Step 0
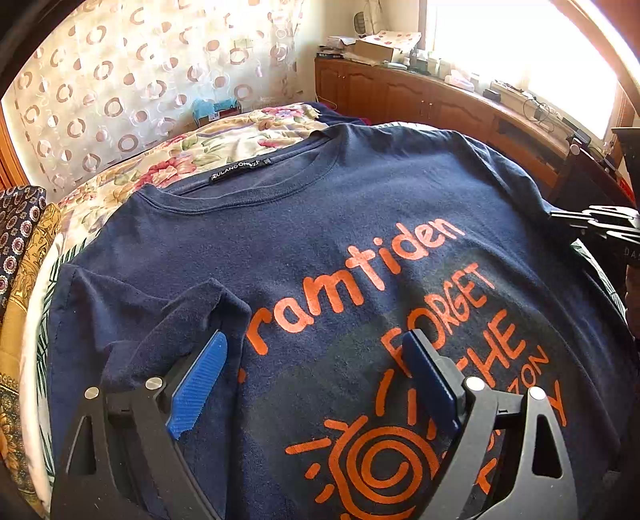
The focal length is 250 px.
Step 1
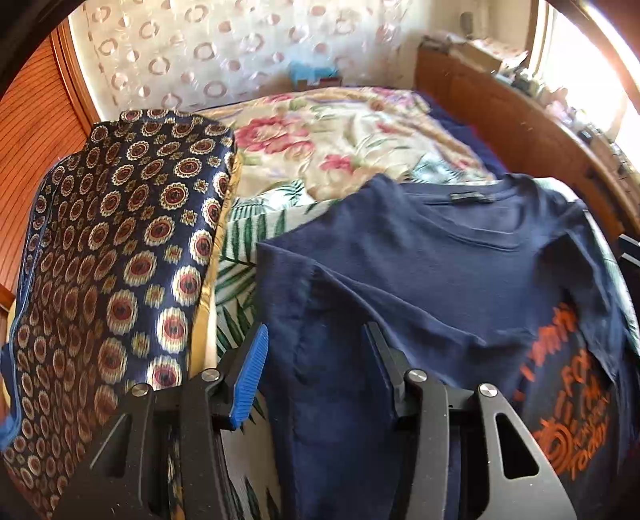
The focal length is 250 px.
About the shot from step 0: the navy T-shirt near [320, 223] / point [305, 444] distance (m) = 0.13
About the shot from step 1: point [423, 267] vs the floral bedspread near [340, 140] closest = point [423, 267]
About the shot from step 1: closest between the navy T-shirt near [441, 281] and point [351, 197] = navy T-shirt near [441, 281]
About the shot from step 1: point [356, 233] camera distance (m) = 0.17
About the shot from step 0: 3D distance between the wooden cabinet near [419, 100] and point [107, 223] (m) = 1.44
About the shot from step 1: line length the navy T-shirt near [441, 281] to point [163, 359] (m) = 0.16
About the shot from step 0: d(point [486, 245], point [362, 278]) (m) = 0.10
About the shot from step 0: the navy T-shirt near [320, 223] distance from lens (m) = 0.16
